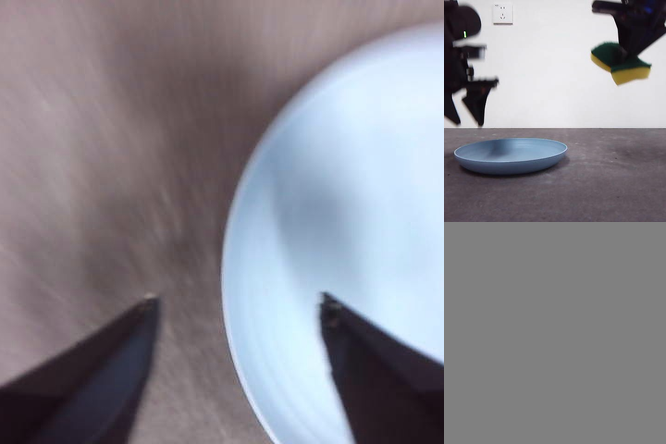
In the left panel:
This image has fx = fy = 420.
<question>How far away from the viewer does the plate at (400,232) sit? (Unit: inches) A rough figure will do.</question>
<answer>8 in</answer>
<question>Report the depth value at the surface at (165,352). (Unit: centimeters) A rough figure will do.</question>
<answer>20 cm</answer>
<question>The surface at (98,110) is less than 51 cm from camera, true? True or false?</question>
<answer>True</answer>
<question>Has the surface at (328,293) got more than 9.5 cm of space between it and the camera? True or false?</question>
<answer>True</answer>
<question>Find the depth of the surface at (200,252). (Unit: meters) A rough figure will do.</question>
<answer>0.21 m</answer>
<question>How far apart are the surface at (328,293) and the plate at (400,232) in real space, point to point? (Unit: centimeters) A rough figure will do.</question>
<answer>4 cm</answer>
